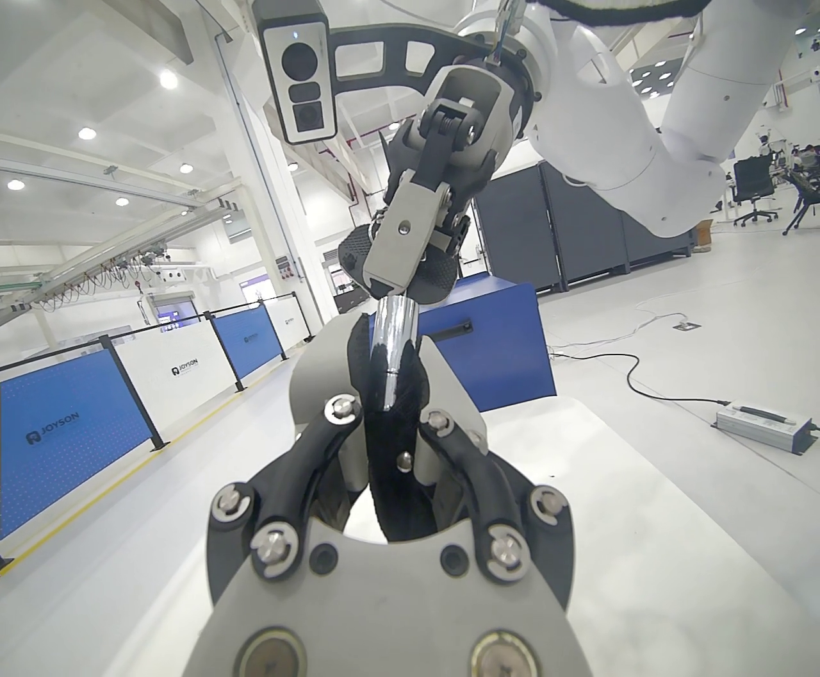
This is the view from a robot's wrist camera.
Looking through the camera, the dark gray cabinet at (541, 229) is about 3824 millimetres away.
